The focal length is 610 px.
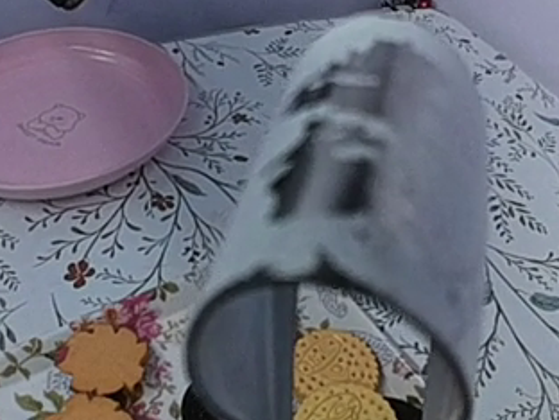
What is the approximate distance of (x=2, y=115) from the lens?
42.5 centimetres

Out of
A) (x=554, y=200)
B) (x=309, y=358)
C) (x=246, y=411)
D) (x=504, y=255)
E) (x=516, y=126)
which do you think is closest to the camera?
(x=246, y=411)

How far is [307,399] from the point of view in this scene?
27.5cm

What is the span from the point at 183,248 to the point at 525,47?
428mm

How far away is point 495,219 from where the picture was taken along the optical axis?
40.8 cm

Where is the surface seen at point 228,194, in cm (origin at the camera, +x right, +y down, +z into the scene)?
(-3.3, -1.0, 40.0)

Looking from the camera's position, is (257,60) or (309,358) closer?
(309,358)

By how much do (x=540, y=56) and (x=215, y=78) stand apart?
330mm

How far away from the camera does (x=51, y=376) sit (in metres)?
0.288

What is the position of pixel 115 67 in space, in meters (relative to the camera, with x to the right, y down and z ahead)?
(-0.134, -0.114, 0.475)

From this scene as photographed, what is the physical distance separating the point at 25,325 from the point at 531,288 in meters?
0.303

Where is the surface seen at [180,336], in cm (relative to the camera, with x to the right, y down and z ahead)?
(-5.3, 6.6, 31.5)

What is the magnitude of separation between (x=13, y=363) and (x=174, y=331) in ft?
0.285

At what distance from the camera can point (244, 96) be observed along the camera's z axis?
48.3cm

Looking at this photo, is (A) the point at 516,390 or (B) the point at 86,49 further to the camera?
(B) the point at 86,49

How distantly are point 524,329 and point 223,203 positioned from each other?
0.204m

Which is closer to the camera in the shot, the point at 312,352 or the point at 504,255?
the point at 312,352

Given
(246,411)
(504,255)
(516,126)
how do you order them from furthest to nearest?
1. (516,126)
2. (504,255)
3. (246,411)

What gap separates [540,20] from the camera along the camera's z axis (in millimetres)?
556

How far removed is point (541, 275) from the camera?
0.373 metres

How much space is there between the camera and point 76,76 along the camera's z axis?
465 mm

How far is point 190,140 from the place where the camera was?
0.436 m

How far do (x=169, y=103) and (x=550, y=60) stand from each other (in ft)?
1.246
